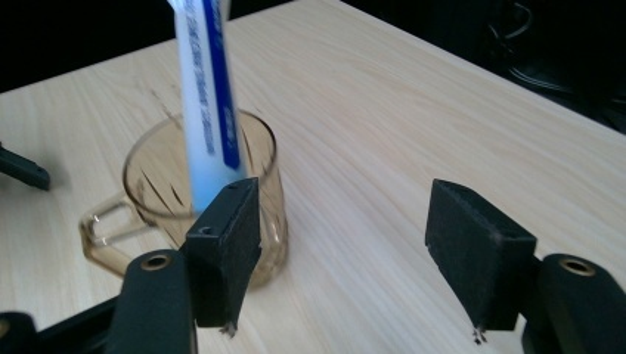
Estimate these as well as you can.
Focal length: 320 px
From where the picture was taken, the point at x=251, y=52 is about 42 centimeters away.
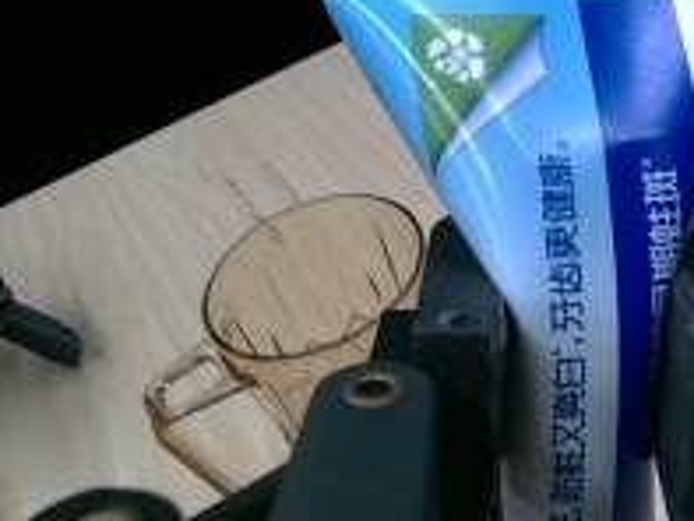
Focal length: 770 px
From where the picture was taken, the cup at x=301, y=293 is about 30 centimeters away.
